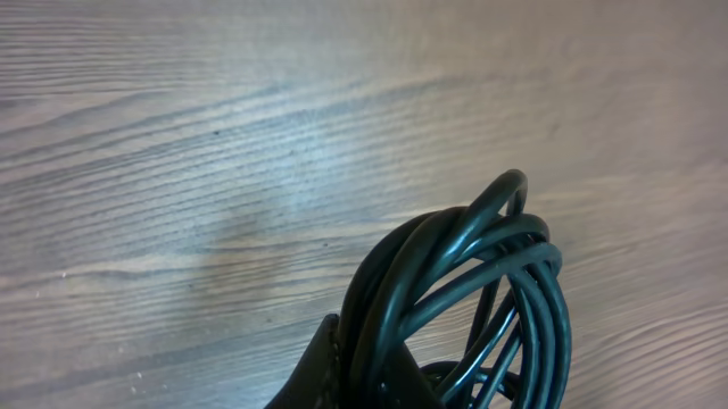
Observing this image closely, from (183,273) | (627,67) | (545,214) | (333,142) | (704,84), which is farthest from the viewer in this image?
(704,84)

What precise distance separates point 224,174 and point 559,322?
9.88 inches

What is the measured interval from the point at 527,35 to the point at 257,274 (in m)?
0.34

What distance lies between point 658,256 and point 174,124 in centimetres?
50.0

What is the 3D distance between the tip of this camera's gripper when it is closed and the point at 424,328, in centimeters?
25.1

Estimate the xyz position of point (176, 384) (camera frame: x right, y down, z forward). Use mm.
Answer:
(-140, 134, 272)

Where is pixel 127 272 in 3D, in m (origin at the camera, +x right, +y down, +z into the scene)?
(-0.172, 0.049, 0.265)

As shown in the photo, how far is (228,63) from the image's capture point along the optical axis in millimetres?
288

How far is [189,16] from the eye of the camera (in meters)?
0.28

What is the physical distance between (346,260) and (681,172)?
1.323ft

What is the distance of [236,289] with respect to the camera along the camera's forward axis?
0.936 ft

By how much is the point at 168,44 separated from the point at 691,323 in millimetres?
596

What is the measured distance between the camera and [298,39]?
0.30 m

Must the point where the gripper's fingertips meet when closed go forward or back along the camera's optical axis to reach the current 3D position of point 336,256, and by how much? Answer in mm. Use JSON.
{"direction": "forward", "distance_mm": 212}

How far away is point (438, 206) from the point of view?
1.096ft

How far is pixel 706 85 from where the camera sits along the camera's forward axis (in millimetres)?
435

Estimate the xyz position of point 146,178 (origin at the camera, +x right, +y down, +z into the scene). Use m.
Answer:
(-0.161, -0.019, 0.270)

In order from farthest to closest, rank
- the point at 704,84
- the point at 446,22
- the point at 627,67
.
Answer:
the point at 704,84 > the point at 627,67 > the point at 446,22

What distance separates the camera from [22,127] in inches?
9.86

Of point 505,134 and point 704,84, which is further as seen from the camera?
point 704,84

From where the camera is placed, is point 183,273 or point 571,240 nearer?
point 183,273

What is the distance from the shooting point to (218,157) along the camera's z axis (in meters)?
0.28

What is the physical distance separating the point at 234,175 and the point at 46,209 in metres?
0.13

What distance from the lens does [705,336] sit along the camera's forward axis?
42.3cm

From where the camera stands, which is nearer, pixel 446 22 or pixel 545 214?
pixel 446 22

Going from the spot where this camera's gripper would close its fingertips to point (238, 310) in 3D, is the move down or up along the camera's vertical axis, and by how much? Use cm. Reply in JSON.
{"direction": "down", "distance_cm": 4.8}

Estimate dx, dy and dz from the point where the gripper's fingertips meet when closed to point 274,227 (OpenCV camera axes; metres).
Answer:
(-0.071, -0.016, 0.199)
